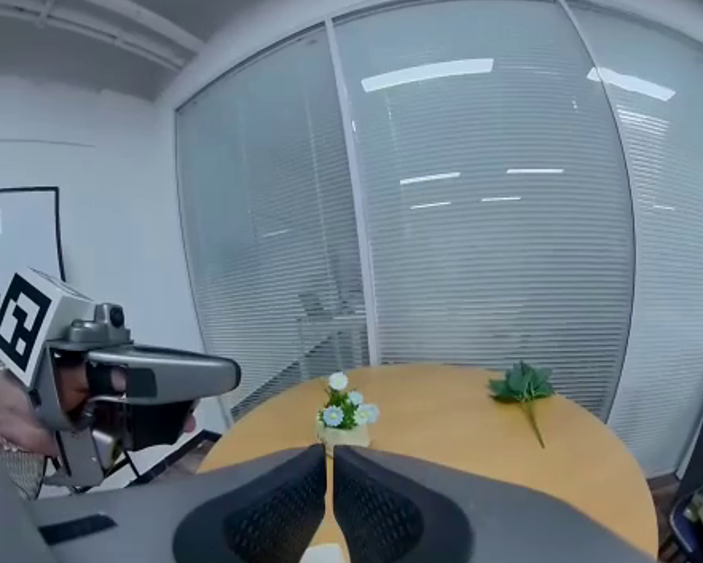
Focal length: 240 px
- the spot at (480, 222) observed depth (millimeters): 889
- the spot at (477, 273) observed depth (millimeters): 904
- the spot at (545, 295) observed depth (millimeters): 822
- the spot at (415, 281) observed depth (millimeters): 980
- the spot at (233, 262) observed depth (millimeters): 1277
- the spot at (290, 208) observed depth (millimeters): 1141
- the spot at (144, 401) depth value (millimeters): 108
